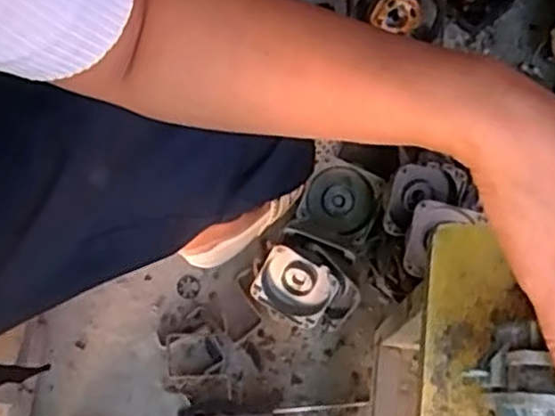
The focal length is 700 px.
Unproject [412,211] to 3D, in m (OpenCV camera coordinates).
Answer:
(0.145, 0.003, 0.771)

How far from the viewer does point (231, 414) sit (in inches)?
31.55

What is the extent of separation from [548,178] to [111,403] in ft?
2.168

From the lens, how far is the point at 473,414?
16.34 inches

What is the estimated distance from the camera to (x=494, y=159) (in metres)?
0.306

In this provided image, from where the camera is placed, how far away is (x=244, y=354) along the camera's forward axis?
33.37 inches

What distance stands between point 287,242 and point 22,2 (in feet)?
1.726

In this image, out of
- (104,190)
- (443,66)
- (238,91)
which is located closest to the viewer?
(443,66)

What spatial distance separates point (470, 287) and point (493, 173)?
146 millimetres

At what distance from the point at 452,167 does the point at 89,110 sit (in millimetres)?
476

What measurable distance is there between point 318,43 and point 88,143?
16.1 cm

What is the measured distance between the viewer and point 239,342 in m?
0.847

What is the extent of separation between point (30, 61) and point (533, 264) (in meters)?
0.241

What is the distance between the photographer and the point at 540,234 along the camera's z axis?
1.002ft

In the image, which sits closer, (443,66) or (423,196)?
(443,66)

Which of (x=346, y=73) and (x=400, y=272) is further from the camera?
(x=400, y=272)

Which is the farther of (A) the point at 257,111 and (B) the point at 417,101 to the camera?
(A) the point at 257,111

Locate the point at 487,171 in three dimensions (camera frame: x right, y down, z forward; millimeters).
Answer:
(91, -16, 310)

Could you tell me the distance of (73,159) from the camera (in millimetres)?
414

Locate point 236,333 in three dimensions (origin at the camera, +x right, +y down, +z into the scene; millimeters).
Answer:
(-51, 150, 851)

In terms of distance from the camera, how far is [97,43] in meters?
0.324

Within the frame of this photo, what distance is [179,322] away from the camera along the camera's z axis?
85.6 cm

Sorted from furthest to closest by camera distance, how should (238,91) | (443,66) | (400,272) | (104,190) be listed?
(400,272) > (104,190) > (238,91) > (443,66)
